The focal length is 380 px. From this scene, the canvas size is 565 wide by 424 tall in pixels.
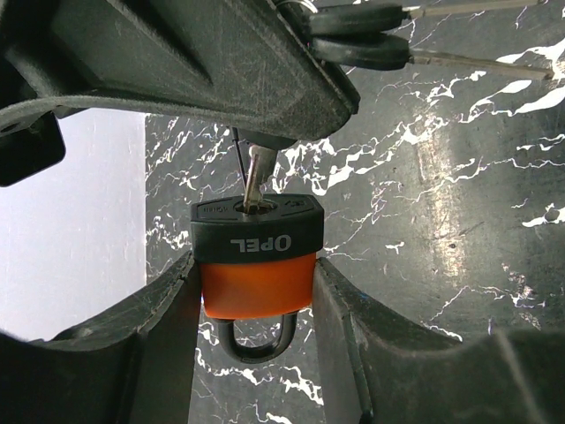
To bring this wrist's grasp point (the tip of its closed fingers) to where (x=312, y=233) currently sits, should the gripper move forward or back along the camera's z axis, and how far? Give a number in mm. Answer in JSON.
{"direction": "back", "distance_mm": 20}

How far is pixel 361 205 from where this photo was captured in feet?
1.036

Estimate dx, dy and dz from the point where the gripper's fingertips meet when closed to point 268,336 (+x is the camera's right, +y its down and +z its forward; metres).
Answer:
(-0.005, 0.113, 0.255)

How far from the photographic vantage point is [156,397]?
3.11 inches

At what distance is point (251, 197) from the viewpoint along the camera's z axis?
0.129 m

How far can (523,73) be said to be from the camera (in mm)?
226

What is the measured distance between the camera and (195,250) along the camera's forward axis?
125 millimetres

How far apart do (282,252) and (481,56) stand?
0.679 ft

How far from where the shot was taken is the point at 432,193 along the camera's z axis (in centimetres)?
26.7

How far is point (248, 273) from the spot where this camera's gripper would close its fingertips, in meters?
0.023

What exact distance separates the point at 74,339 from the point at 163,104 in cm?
6.6

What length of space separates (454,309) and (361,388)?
0.666ft

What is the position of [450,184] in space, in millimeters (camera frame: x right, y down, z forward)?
(111, -18, 258)

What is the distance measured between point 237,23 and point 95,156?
0.721 meters

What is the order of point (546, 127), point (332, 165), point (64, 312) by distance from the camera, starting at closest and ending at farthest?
point (546, 127) → point (332, 165) → point (64, 312)

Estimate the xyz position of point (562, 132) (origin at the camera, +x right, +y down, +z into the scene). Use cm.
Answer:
(15.0, -4.2, 21.0)

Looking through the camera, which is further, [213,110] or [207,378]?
[207,378]

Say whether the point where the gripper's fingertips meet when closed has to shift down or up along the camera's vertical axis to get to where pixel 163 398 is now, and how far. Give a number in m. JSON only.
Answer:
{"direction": "down", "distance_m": 0.023}

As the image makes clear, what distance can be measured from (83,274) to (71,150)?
0.757ft

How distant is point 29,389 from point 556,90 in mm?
262

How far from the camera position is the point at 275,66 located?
0.092 m

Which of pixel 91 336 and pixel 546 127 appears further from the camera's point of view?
pixel 546 127

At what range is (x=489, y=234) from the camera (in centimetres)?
23.6

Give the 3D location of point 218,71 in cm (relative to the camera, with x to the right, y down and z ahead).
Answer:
(-1.6, -3.6, 9.7)

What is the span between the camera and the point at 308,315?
1.176 ft

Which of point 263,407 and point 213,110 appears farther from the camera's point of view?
point 263,407

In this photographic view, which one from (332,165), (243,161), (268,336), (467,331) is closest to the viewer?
(467,331)
